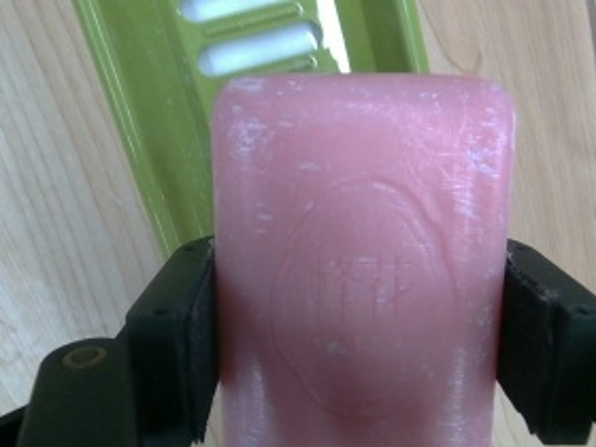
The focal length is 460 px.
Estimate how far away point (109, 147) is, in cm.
16.4
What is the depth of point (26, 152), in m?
0.161
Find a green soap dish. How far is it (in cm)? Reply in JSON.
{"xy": [171, 45], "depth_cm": 14.9}
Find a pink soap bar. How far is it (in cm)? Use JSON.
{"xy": [360, 158], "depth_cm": 7.3}
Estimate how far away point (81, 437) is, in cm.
5.4
